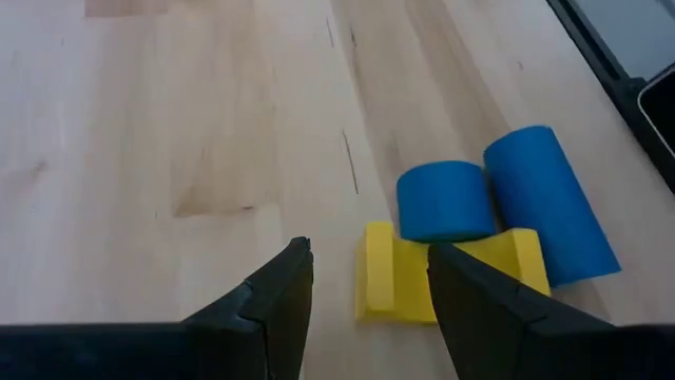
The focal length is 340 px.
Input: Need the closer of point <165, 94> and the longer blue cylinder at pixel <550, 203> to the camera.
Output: The closer one is the longer blue cylinder at pixel <550, 203>.
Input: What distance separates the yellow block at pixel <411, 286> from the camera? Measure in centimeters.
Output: Its depth is about 12.7 cm.
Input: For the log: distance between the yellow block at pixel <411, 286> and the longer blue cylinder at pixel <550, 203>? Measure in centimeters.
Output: The distance is about 6.0 cm.
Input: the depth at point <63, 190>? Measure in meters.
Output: Maybe 0.140 m.
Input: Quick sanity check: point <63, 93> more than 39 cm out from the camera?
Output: nope
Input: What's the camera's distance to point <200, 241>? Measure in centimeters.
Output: It's roughly 13.6 cm from the lens.
